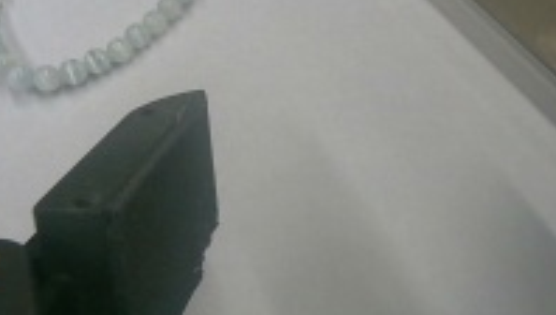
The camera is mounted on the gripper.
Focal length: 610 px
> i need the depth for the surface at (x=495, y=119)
~13.2 cm
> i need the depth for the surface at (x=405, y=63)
~14.4 cm
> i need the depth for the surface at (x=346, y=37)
~15.0 cm
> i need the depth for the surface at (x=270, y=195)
~12.9 cm
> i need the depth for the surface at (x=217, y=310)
~11.7 cm
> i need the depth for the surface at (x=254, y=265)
~12.1 cm
